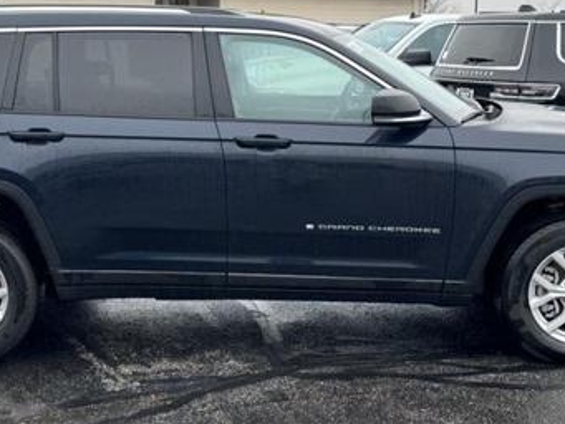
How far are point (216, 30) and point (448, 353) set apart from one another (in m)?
2.21

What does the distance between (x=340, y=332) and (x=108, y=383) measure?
1542 millimetres

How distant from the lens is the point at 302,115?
5.30 meters

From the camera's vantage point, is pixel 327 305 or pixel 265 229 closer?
pixel 265 229

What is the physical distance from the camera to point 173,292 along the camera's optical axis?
538 cm

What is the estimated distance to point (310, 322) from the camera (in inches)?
246

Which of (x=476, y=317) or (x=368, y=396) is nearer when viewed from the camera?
(x=368, y=396)

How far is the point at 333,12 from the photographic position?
2947 centimetres

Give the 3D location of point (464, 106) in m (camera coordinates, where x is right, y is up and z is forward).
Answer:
(1.03, 0.60, 5.73)

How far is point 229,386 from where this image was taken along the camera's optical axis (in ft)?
16.9

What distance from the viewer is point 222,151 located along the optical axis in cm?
521

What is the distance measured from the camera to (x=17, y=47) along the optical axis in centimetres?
531

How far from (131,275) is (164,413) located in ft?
2.79

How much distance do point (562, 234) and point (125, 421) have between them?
247 cm

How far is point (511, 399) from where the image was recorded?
5.02 meters

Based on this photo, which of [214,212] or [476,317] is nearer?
[214,212]

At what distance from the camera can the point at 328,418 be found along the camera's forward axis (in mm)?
4762

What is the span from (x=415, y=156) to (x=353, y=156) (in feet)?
1.05

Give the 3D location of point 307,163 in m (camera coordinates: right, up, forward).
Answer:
(0.13, 0.25, 5.21)

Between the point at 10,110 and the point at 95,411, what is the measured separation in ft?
5.35

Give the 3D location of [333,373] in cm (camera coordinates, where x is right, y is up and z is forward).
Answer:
(27, -85, 536)
